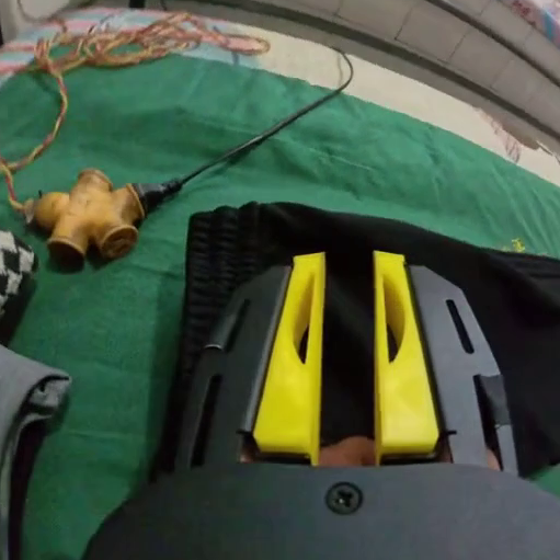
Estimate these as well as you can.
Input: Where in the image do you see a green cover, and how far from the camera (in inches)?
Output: (152, 144), 13in
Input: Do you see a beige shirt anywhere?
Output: nope
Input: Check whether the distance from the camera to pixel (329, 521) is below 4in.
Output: yep
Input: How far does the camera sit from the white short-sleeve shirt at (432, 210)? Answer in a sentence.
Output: I can't spot any white short-sleeve shirt.
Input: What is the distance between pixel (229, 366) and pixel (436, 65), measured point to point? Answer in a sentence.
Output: From pixel (229, 366) to pixel (436, 65) it is 47in.
